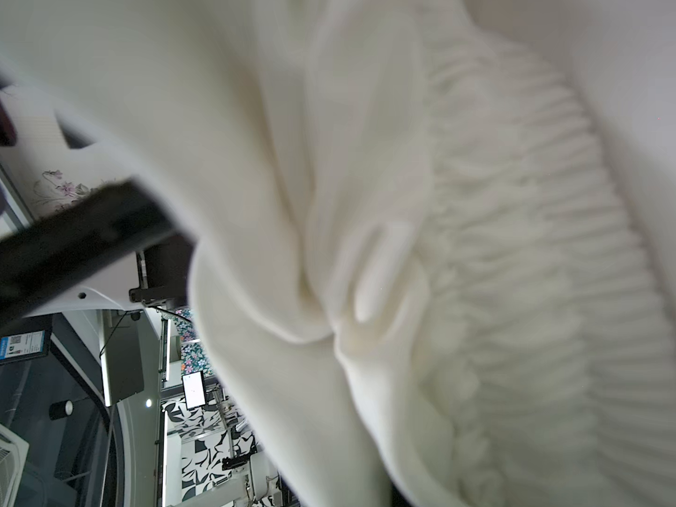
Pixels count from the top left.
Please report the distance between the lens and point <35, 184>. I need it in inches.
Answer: 23.4
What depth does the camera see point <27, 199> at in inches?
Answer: 24.0
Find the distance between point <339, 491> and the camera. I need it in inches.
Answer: 2.4
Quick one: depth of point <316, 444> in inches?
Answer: 2.4
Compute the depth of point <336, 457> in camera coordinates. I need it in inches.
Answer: 2.4
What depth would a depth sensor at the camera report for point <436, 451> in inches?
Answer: 2.2
